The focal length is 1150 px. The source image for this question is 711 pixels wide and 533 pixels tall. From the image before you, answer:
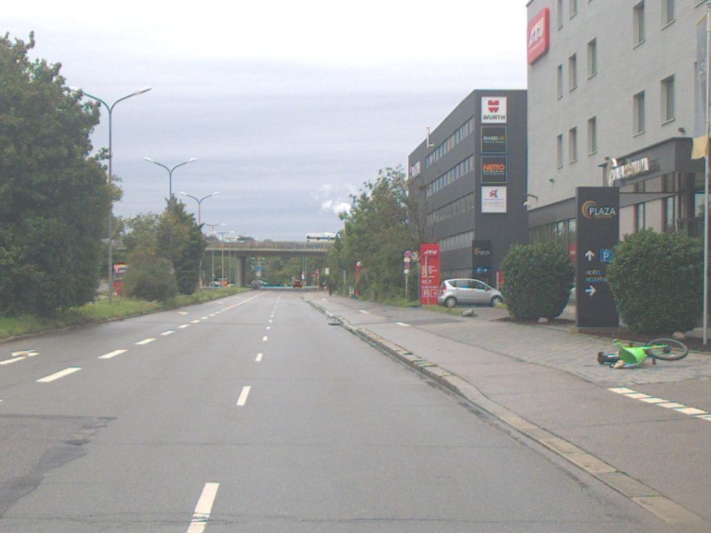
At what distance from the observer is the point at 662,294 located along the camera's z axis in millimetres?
26600

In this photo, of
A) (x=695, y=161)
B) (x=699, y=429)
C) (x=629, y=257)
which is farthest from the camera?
(x=695, y=161)

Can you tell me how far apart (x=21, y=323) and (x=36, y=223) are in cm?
308

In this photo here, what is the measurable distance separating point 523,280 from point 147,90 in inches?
975

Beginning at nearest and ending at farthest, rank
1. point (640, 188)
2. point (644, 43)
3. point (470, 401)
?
1. point (470, 401)
2. point (640, 188)
3. point (644, 43)

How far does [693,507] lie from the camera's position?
7904 millimetres

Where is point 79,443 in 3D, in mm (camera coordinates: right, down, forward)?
(-2672, 1628, 11051)

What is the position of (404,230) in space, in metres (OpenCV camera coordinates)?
(3.33, -2.33, 79.39)

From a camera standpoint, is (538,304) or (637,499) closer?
(637,499)

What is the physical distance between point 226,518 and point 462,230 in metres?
67.2

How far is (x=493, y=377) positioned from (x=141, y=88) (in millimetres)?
41710

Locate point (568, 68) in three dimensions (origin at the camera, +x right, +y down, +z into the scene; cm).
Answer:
(969, -856, 5309)

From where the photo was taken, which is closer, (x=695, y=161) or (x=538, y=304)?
(x=695, y=161)

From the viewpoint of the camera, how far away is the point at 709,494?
8.35 m

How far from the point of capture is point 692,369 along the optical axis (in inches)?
674

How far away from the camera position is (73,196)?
34.9 metres

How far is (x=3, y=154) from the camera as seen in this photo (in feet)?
107

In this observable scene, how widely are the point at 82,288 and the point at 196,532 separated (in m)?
34.9

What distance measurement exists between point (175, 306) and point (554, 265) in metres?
37.8

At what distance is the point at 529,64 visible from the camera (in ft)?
201

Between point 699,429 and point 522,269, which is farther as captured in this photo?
point 522,269

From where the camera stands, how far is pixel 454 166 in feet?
254

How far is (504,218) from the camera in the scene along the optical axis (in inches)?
2738
